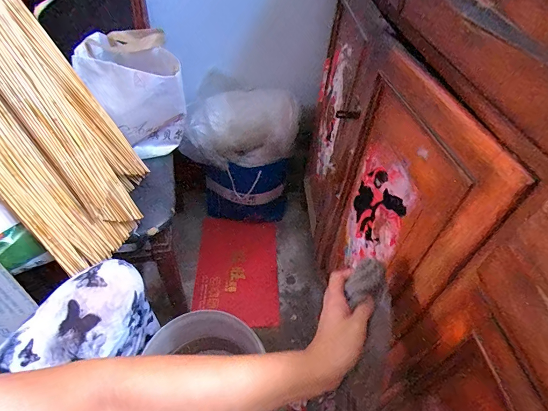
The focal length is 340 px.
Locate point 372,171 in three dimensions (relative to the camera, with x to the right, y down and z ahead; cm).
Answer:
(16.6, -5.7, 56.6)

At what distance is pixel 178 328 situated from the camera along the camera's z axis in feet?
2.322

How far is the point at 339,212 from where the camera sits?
28.88 inches

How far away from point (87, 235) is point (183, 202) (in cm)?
37.9

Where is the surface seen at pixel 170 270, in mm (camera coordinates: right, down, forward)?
(-297, 186, 967)

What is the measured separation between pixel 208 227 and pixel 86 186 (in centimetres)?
50.4

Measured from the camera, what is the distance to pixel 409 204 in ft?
1.543

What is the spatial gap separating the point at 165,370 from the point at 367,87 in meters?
0.510

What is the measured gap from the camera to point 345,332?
395 mm

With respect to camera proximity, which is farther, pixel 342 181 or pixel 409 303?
pixel 342 181

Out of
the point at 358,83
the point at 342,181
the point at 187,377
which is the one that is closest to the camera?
the point at 187,377

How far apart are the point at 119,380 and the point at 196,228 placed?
714 millimetres

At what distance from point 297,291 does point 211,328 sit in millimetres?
348

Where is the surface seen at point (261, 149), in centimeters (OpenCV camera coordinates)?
(-3.6, -15.6, 93.8)

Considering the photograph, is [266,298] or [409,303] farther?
[266,298]

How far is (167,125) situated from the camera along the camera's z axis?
76.5cm

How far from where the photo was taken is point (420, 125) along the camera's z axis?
17.12 inches

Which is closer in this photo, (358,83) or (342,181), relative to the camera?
(358,83)

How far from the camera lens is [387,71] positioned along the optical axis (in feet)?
1.649

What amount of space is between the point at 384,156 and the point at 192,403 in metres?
0.424

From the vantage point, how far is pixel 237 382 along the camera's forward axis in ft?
1.184

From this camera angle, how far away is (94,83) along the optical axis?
0.646 metres

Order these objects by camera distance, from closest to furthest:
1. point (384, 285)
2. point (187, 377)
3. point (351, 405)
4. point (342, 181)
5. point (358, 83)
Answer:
point (187, 377), point (384, 285), point (358, 83), point (342, 181), point (351, 405)
